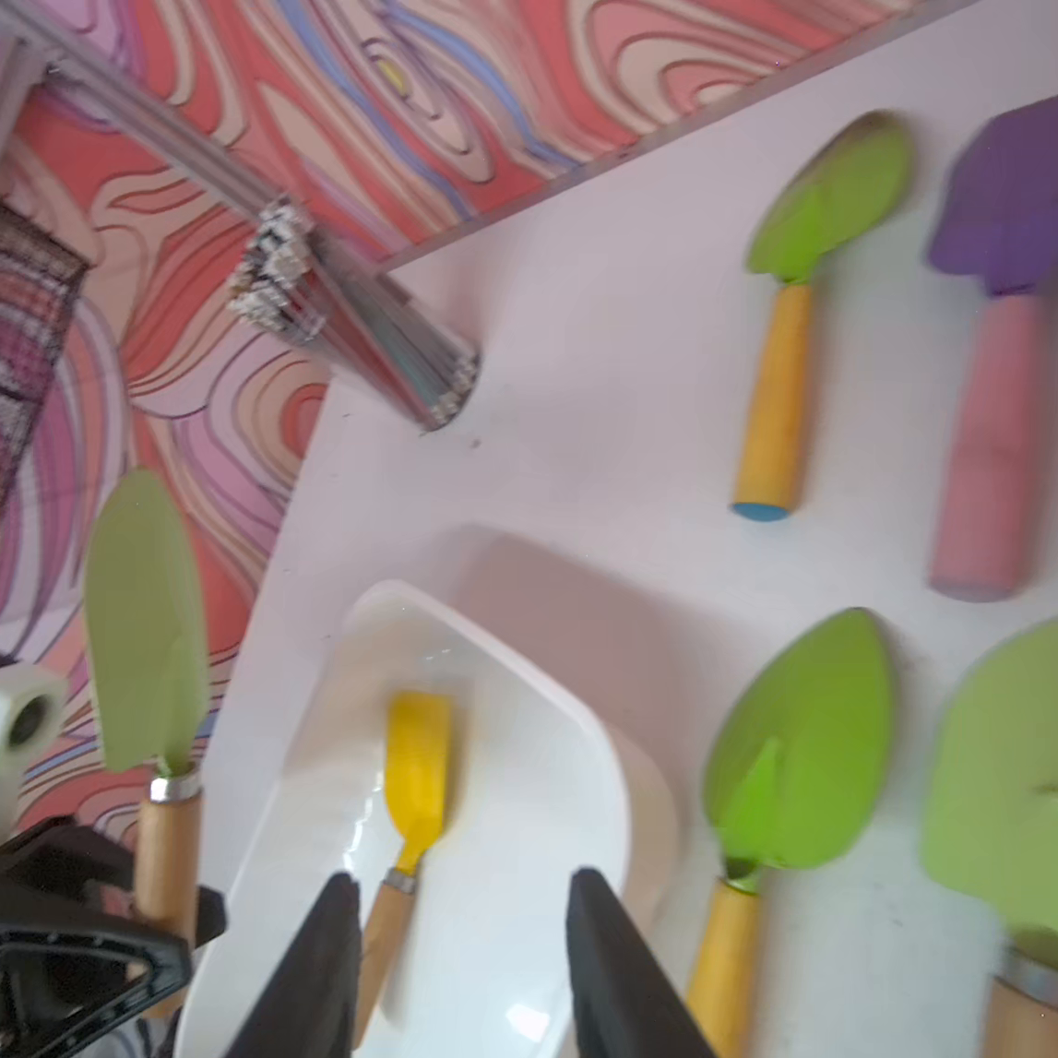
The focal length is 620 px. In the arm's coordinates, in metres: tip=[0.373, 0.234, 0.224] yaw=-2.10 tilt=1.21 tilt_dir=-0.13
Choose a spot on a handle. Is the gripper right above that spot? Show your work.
Handle: pixel (991, 481)
Where the gripper would land: (892, 950)
Error right in the picture ≈ 0.083 m
Error up in the picture ≈ 0.128 m
Picture right, in the arm's axes = (cos(yaw), sin(yaw)) = (cos(-2.10), sin(-2.10)) = (-0.505, -0.863)
Picture up, in the arm's axes = (-sin(yaw), cos(yaw)) = (0.863, -0.505)
Move = error right × picture right + error up × picture up = 0.083 × (-0.505, -0.863) + 0.128 × (0.863, -0.505) = (0.069, -0.136) m
New position = tip + move = (0.373, 0.234) + (0.069, -0.136) = (0.442, 0.098) m
Length of the move = √(0.069² + (-0.136)²) = 0.153 m
Lined up (within 0.02 m)? 0.153 ≥ 0.02, so no
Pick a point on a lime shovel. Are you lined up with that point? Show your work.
Lime shovel: pixel (849, 186)
Where the gripper would land: (892, 950)
Error right in the picture ≈ 0.090 m, after correcting for the viewing angle (in raw pixels, the point is left of the landing spot)
Error up in the picture ≈ 0.289 m
Picture right, in the arm's axes = (cos(yaw), sin(yaw)) = (cos(-2.10), sin(-2.10)) = (-0.505, -0.863)
Picture up, in the arm's axes = (-sin(yaw), cos(yaw)) = (0.863, -0.505)
Move = error right × picture right + error up × picture up = 0.090 × (-0.505, -0.863) + 0.289 × (0.863, -0.505) = (0.204, -0.224) m
New position = tip + move = (0.373, 0.234) + (0.204, -0.224) = (0.577, 0.010) m
Length of the move = √(0.204² + (-0.224)²) = 0.303 m
Lined up (within 0.02 m)? 0.303 ≥ 0.02, so no
